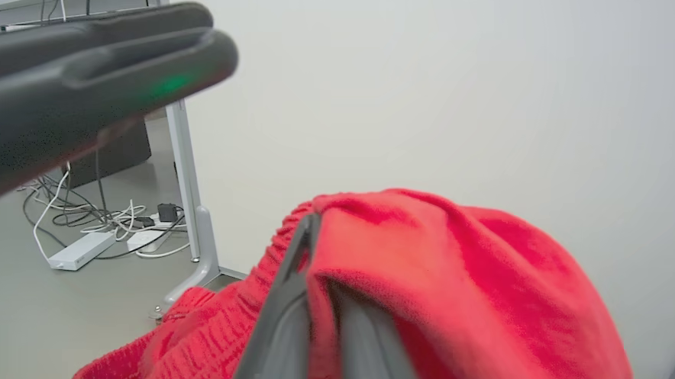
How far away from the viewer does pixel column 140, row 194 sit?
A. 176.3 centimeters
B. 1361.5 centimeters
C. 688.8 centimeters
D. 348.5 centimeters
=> A
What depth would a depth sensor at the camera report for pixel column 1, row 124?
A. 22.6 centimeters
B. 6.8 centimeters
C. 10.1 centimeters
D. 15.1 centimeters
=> B
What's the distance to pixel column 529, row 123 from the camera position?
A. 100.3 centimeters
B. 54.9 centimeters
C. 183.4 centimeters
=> B
